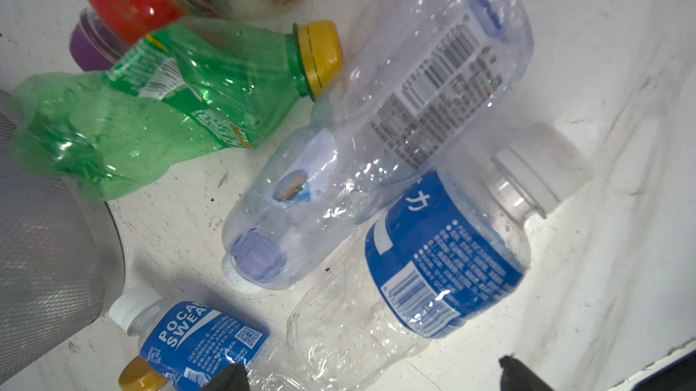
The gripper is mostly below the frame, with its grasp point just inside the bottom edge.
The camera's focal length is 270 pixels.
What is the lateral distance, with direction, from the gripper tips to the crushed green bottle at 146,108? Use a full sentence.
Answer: Lining my fingers up with the crushed green bottle at 146,108 takes a sideways move of 105 mm to the left.
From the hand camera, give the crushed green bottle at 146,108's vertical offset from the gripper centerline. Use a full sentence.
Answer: In the wrist view, the vertical jog that puts the tool tip in line with the crushed green bottle at 146,108 is 72 mm up.
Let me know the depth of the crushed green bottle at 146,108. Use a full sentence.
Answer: From the viewpoint of this photo, the crushed green bottle at 146,108 is 130 mm away.
